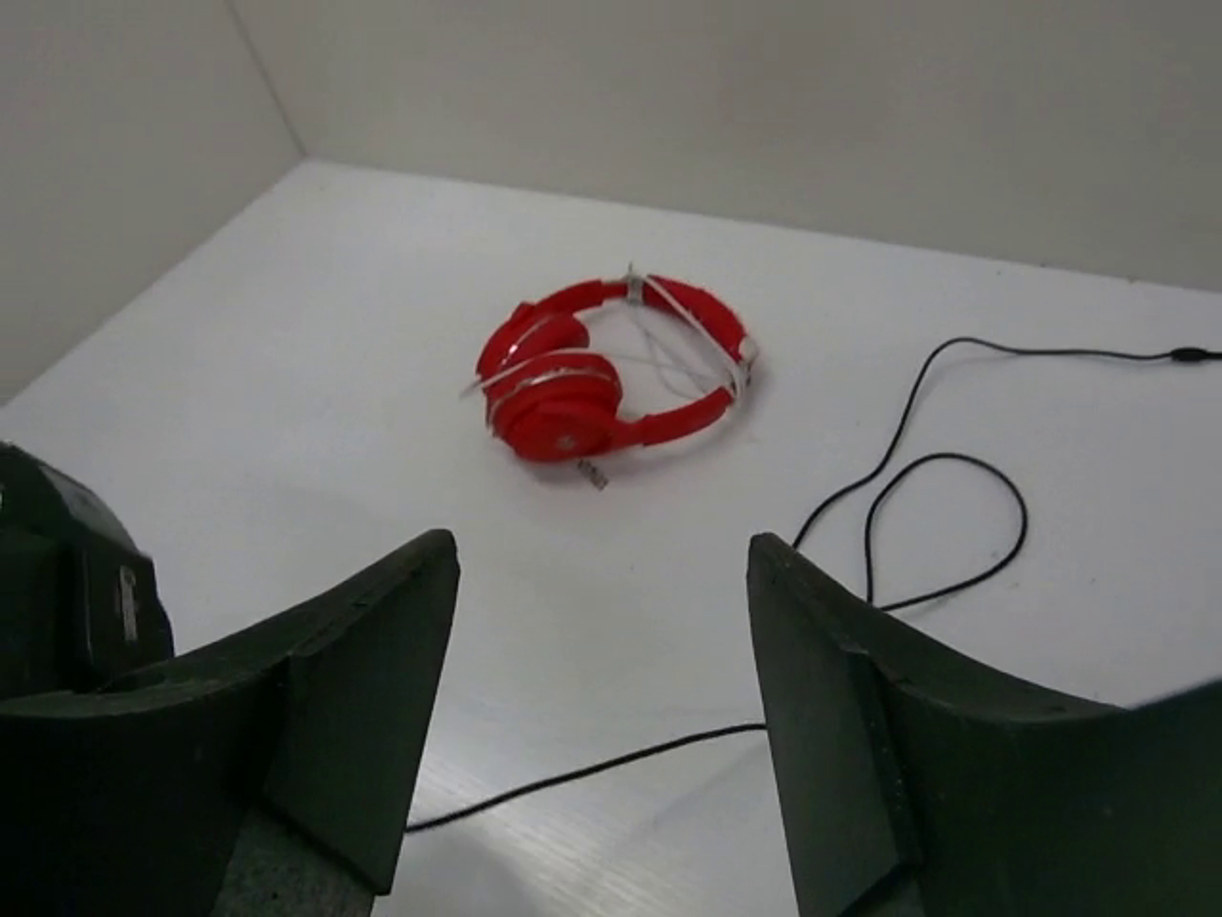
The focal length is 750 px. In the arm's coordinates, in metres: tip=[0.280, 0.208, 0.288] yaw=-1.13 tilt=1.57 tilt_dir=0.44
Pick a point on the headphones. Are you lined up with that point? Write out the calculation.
Headphones: pixel (554, 392)
Spot straight below the gripper: (707, 861)
Gap right in the image ≈ -0.077 m
Gap up in the image ≈ 0.256 m
Image right, in the arm's axes = (cos(yaw), sin(yaw)) = (cos(-1.13), sin(-1.13)) = (0.427, -0.904)
Image up, in the arm's axes = (-sin(yaw), cos(yaw)) = (0.904, 0.427)
Move = gap right × image right + gap up × image up = -0.077 × (0.427, -0.904) + 0.256 × (0.904, 0.427) = (0.199, 0.179) m
Target = tip + move = (0.280, 0.208) + (0.199, 0.179) = (0.479, 0.387) m
Length of the move = √(0.199² + 0.179²) = 0.268 m
Lined up (within 0.02 m)? 0.268 ≥ 0.02, so no
